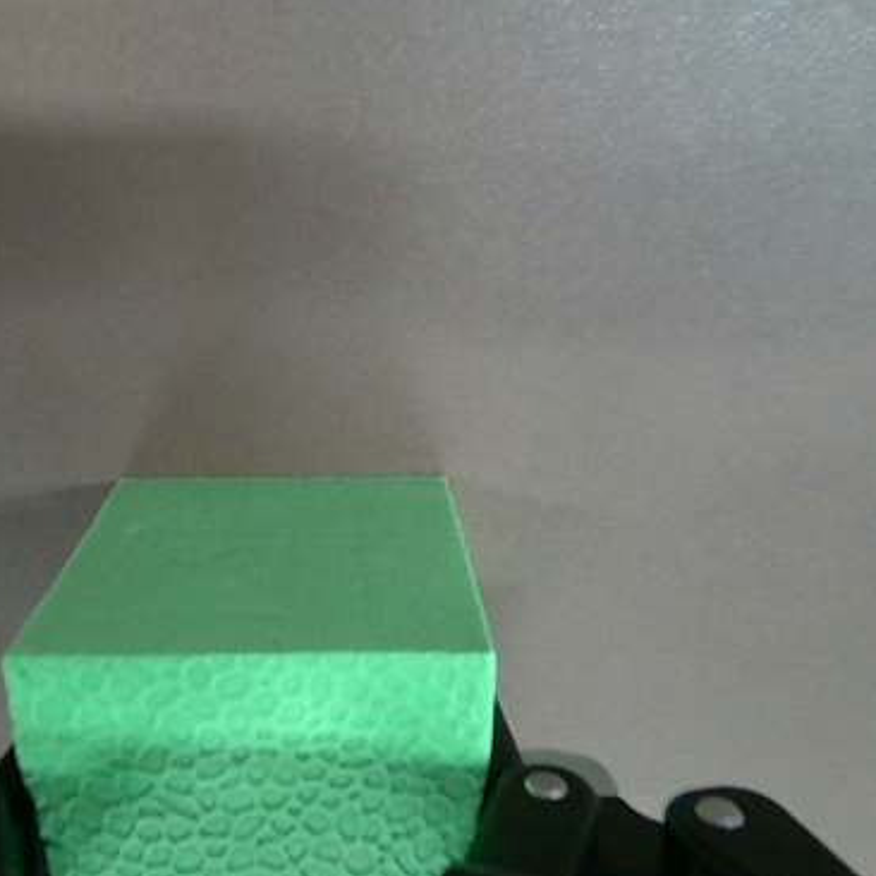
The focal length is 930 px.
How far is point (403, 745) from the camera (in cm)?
10.9
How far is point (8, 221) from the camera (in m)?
0.15
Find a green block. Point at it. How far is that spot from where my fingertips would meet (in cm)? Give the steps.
Where the fingertips would meet: pixel (275, 697), depth: about 16.4 cm
Green block: pixel (252, 668), depth: about 10.6 cm
Forward = object depth - fingertip depth = 10.6 - 16.4 = -5.8 cm
Right of the fingertips: about 0.1 cm
Down from the fingertips: about -2.4 cm
Straight-line distance = sqrt(forward^2 + right^2 + down^2) = sqrt((-5.8)^2 + 0.1^2 + (-2.4)^2) = 6.3 cm
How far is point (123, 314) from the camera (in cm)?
15.7
